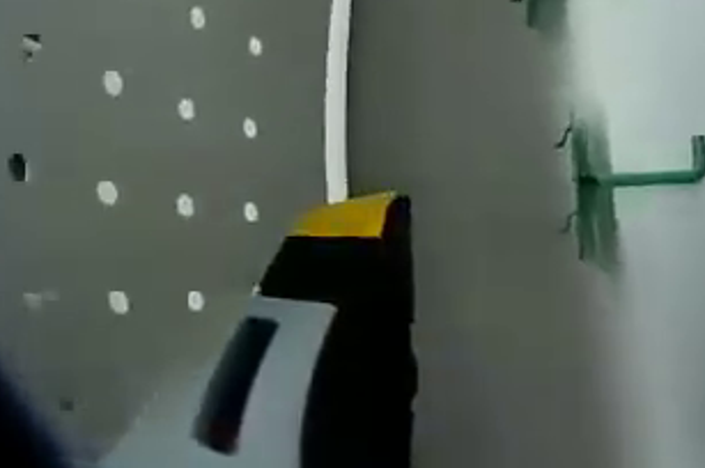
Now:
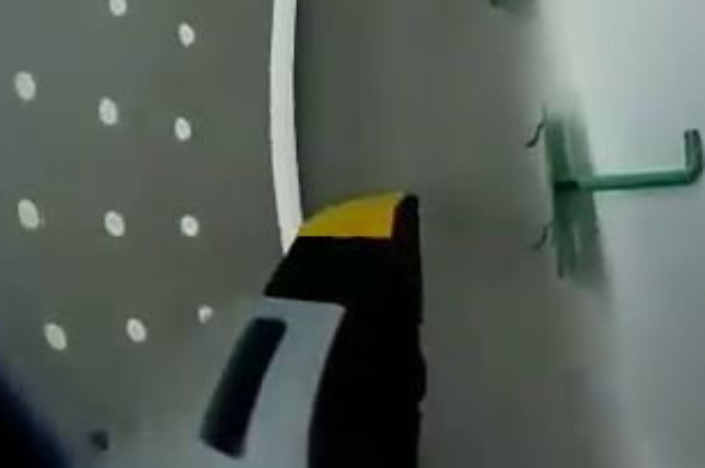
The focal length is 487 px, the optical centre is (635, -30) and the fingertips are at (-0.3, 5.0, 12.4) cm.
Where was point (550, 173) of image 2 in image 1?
[575, 171]
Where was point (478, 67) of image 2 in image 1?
[515, 80]
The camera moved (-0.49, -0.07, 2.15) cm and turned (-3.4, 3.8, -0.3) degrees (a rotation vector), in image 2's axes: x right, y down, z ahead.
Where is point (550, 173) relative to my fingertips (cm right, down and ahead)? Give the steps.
Same point in image 1: (575, 171)
Lens distortion: large, but it mostly cancels out here
With the camera's turn undone = (575, 171) rotated by (3.4, -3.8, 0.3) degrees = (543, 139)
Shift in y = 139 - 173 = -34 px
Pixels from centre = 139 - (-30) = 169 px
Depth = (focal length * move down - pixels from centre * move ahead) / shift = (487 * (-0.07) - 169 * 2.15) / (-34) = (-34.09 - 363.35) / (-34) = -397.44 / (-34) = 11.7 cm
Right of the camera ≈ -2.2 cm
Down from the camera ≈ 5.3 cm
From the fingertips = (right, down, depth) - fingertips = (-2.2, 5.3, 11.7) - (-0.3, 5.0, 12.4) = (-1.9, 0.3, -0.7) cm
If I closed now, would that point be between the fingertips? yes
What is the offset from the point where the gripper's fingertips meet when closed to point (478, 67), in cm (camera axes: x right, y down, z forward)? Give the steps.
Same point in image 1: (515, 80)
Lens distortion: small
With the camera's turn undone = (515, 80) rotated by (3.4, -3.8, 0.3) degrees = (481, 51)
Shift in y = 51 - 67 = -16 px
Pixels from centre = 51 - (-30) = 81 px
Depth = (focal length * move down - pixels from centre * move ahead) / shift = (487 * (-0.07) - 81 * 2.15) / (-16) = (-34.09 - 174.15) / (-16) = -208.24 / (-16) = 13.0 cm
Right of the camera ≈ -4.4 cm
Down from the camera ≈ 2.7 cm
From the fingertips = (right, down, depth) - fingertips = (-4.4, 2.7, 13.0) - (-0.3, 5.0, 12.4) = (-4.1, -2.3, 0.6) cm
If I closed now, would that point be between the fingertips? no
